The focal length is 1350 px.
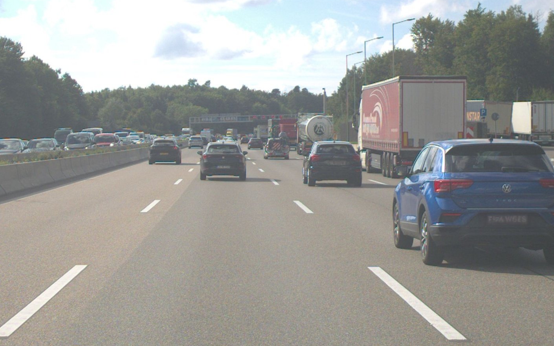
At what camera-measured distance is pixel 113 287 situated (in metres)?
13.9

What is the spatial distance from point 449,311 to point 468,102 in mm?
38426

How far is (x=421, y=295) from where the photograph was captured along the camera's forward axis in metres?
13.3

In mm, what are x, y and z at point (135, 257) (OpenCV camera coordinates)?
(-1826, 1089, 17383)

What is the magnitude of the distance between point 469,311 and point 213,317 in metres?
2.39

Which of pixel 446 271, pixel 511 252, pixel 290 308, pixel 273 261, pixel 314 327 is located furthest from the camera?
pixel 273 261

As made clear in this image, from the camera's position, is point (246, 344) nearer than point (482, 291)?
Yes

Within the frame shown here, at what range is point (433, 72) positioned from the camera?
49737 millimetres

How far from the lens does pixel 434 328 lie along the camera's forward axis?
11.2 meters

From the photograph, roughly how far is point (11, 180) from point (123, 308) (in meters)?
24.8

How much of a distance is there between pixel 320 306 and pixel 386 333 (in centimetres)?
181

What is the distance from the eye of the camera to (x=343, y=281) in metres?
14.8

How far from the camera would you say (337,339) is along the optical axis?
1049 centimetres

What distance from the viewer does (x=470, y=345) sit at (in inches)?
400

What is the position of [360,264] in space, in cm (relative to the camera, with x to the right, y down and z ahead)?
(103, 112, 1665)

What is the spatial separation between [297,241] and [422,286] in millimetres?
6023

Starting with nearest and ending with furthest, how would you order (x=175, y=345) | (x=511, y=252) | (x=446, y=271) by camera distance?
1. (x=175, y=345)
2. (x=511, y=252)
3. (x=446, y=271)

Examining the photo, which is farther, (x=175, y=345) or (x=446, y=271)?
(x=446, y=271)

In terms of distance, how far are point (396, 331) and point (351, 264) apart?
5806 millimetres

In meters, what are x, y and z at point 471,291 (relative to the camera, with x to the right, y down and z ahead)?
(1.97, 1.19, 13.74)

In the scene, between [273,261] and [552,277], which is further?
[273,261]

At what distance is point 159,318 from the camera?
11.5 m

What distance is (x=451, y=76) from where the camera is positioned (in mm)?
49791
